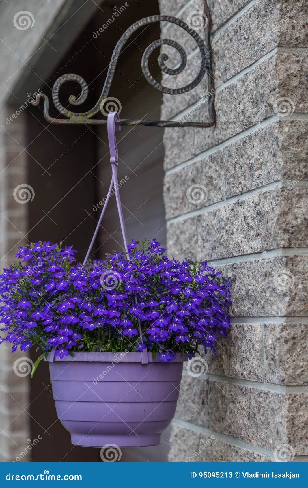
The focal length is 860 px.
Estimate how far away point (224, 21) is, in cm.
162.6
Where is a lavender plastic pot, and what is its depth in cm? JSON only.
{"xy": [115, 397], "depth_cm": 148.6}
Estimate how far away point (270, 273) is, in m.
1.429
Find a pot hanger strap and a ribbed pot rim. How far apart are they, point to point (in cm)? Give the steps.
Pot hanger strap: pixel (118, 201), depth ≈ 159.1 cm
Ribbed pot rim: pixel (113, 357), depth ≈ 147.5 cm
Difference in the image plane ≈ 27.5 cm
Depth difference = 159.1 - 147.5 = 11.6 cm
Total distance = √(difference in the image plane² + depth difference²) = √(27.5² + 11.6²) = 29.8 cm
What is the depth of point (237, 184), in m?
1.558
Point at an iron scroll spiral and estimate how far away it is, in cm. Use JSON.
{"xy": [144, 69], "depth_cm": 158.9}
